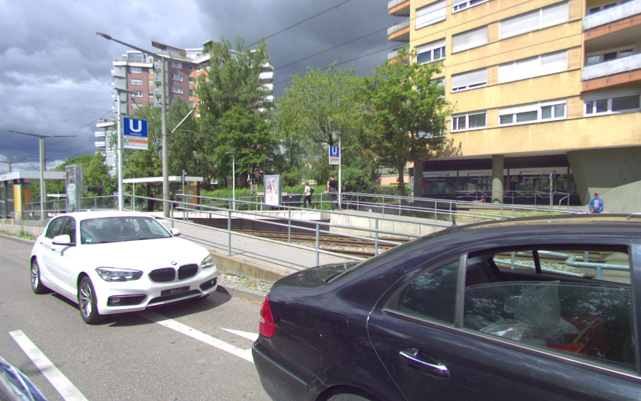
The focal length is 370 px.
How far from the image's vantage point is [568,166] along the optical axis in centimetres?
2526

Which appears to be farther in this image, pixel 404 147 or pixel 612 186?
pixel 404 147

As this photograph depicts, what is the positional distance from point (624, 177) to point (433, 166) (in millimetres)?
13087

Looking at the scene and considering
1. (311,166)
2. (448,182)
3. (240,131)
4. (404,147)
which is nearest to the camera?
(404,147)

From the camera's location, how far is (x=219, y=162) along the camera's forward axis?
49095 millimetres

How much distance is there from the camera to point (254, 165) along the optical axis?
53.1 metres

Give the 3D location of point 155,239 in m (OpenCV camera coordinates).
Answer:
(-2.51, 0.58, 5.55)

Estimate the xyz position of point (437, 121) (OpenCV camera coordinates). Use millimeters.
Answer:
(7419, -4896, 23560)

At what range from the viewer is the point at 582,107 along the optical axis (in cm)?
2139

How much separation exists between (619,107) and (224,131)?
44368mm

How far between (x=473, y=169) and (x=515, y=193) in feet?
11.4

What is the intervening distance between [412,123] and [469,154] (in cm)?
530

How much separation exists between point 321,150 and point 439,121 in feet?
85.1

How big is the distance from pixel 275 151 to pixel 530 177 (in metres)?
43.5

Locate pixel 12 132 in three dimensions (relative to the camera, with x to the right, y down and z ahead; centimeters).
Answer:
(-3270, -694, 3853)

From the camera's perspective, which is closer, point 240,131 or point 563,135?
point 563,135

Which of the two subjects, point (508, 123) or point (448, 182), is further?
point (448, 182)

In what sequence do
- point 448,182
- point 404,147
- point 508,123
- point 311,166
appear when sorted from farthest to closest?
point 311,166
point 448,182
point 404,147
point 508,123

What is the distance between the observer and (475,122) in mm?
25951

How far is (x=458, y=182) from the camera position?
2989cm

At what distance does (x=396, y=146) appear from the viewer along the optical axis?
81.5 ft

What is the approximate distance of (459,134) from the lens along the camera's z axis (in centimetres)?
2635

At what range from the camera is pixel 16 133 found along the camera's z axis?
38722 mm
